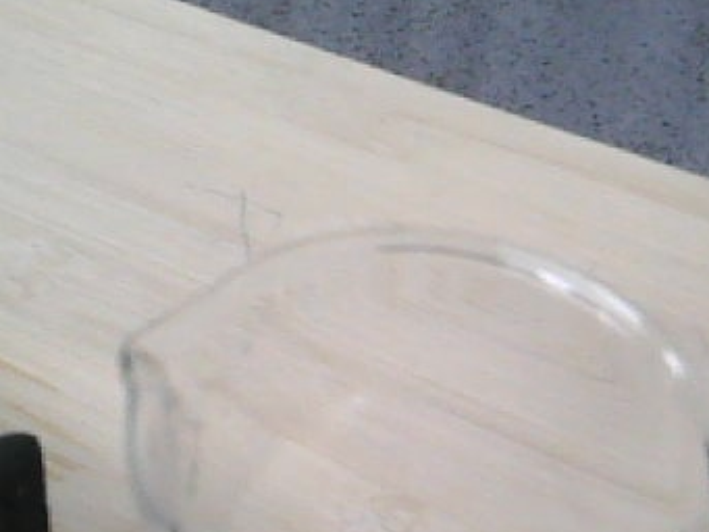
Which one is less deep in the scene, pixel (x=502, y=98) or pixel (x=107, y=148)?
pixel (x=107, y=148)
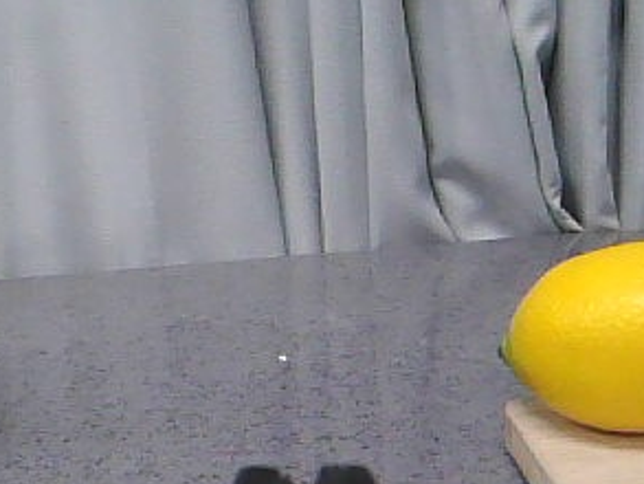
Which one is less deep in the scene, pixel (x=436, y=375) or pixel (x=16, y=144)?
pixel (x=436, y=375)
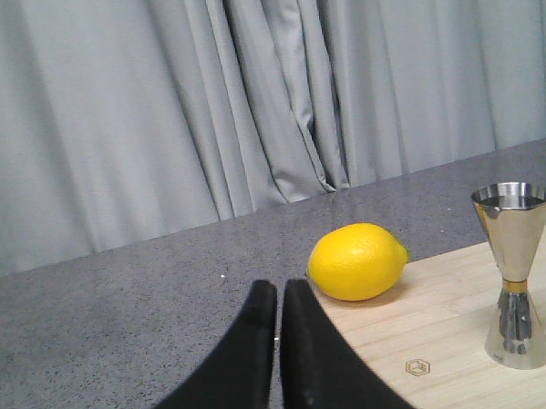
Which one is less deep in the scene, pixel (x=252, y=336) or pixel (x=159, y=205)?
pixel (x=252, y=336)
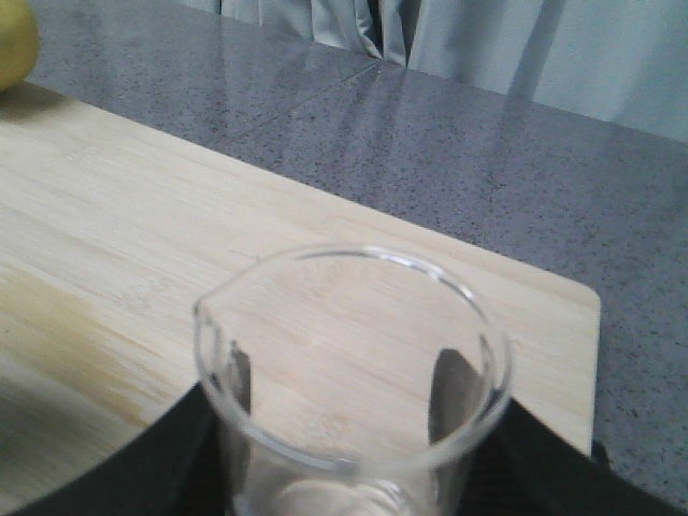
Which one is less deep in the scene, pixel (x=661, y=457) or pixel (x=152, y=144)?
pixel (x=661, y=457)
